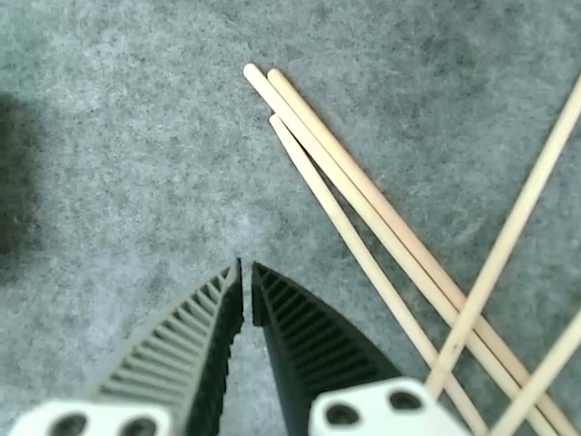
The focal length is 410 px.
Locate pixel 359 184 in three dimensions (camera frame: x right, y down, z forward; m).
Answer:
(0.026, -0.014, 0.153)

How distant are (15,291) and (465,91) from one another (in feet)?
0.62

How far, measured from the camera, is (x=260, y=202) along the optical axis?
0.16 m

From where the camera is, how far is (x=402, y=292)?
15.3 cm

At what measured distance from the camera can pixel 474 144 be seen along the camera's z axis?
149 millimetres

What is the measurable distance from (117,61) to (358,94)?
0.09 metres

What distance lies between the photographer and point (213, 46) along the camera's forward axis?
0.16m

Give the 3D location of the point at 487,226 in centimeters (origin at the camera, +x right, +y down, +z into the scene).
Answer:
(7.2, 0.2, 15.0)

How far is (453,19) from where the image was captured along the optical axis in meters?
0.15

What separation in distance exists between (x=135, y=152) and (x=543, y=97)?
0.496 feet

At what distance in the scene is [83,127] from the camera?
0.528 feet

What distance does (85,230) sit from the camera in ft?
0.53

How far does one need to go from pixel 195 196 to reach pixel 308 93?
5.8 cm

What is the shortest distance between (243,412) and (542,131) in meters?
0.15

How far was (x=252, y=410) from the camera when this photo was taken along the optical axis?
159 millimetres

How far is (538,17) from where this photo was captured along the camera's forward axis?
0.477ft

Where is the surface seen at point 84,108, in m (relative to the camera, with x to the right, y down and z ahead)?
(-0.080, -0.044, 0.161)

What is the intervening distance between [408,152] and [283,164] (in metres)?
0.05
